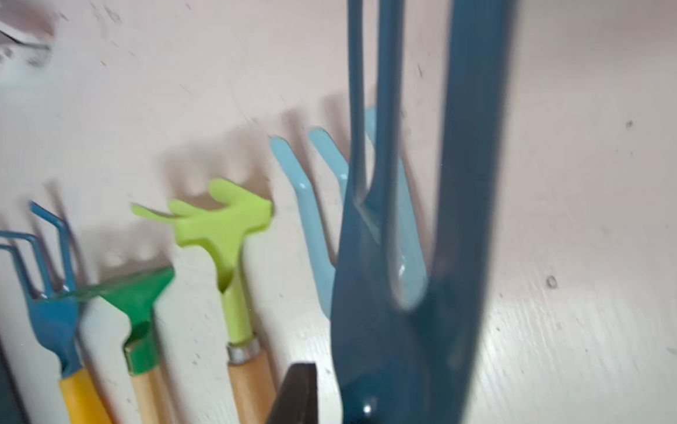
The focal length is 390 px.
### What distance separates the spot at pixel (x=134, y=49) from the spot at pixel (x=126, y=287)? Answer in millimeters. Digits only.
145

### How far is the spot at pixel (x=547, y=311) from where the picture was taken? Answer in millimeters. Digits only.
187

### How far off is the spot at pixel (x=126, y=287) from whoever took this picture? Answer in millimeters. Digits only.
278

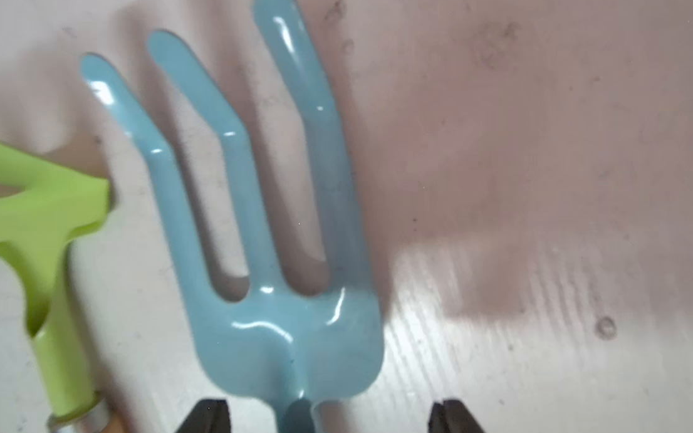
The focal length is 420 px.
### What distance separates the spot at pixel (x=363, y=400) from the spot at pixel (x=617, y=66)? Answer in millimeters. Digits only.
110

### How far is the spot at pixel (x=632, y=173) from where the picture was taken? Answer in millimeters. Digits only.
99

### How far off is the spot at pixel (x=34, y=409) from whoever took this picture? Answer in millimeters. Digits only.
178

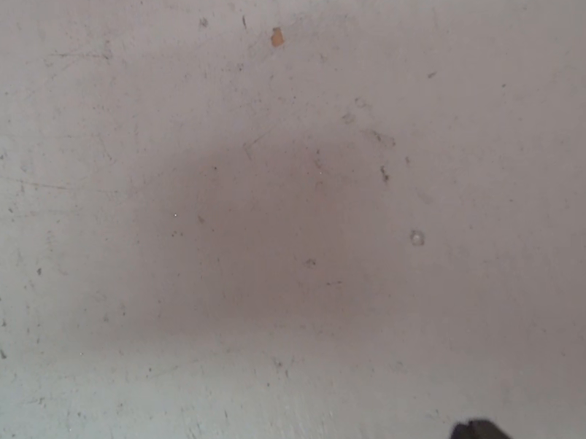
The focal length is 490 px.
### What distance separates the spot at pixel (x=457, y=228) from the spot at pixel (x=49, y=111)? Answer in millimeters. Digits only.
143

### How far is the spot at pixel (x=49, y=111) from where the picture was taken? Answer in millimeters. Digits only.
163

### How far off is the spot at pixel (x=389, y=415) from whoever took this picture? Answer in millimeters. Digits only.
162

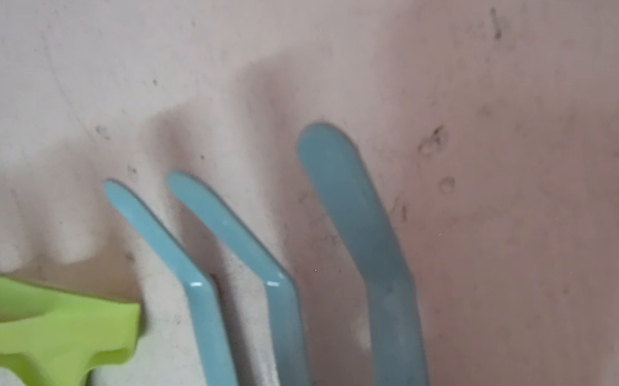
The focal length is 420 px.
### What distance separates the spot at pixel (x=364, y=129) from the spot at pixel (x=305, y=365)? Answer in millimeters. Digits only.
54

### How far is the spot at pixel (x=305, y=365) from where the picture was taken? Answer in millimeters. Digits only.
100

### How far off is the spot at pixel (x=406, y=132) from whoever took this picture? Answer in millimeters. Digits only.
84

